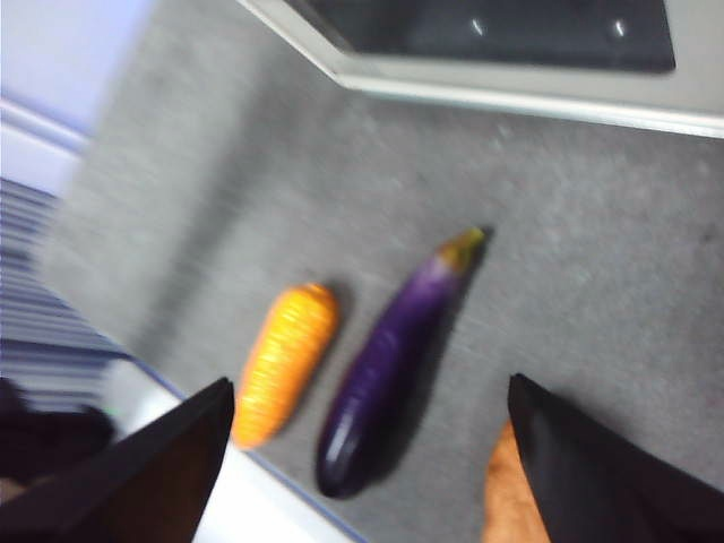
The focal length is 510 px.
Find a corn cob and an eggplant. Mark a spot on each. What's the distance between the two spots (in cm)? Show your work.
Corn cob: pixel (284, 356), depth ≈ 37.6 cm
Eggplant: pixel (390, 352), depth ≈ 32.5 cm
Offset in the image plane ≈ 7.7 cm
Depth offset = 37.6 - 32.5 = 5.1 cm
Straight-line distance = √(offset in the image plane² + depth offset²) = √(7.7² + 5.1²) = 9.2 cm
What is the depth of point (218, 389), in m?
0.112
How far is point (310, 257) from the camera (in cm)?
43.3
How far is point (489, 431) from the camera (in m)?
0.319
